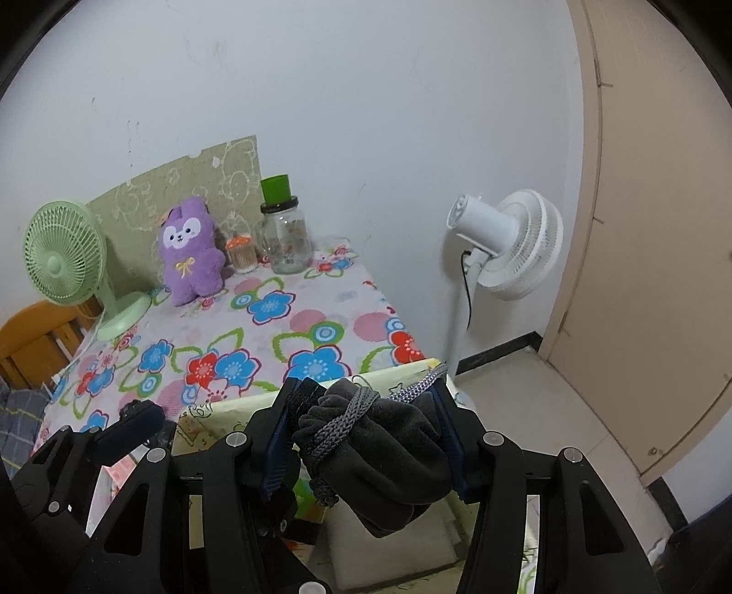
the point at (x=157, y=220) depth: 50.6 centimetres
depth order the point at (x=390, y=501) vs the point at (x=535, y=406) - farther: the point at (x=535, y=406)
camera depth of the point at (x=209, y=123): 43.3 centimetres
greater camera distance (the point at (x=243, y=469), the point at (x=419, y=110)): the point at (x=419, y=110)
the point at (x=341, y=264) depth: 54.9 centimetres
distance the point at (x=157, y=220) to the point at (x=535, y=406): 146.9 centimetres
